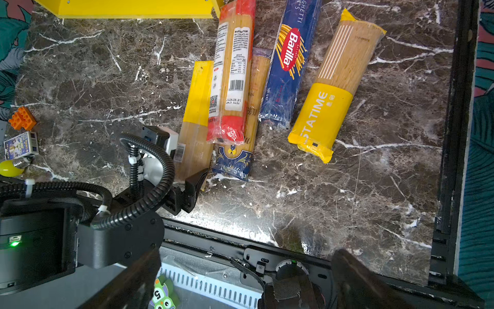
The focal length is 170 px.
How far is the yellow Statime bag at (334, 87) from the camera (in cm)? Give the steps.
Real size ≈ 26.0 cm
Edge pixels: (307, 152), (364, 21)
Size in the image = √((364 - 307)² + (152 - 21)²) = 143 px
Distance = focal length × real size / size in the image = 170 × 26.0 / 143 = 30.9 cm
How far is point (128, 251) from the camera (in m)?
0.19
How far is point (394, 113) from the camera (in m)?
0.34
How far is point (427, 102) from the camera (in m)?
0.33
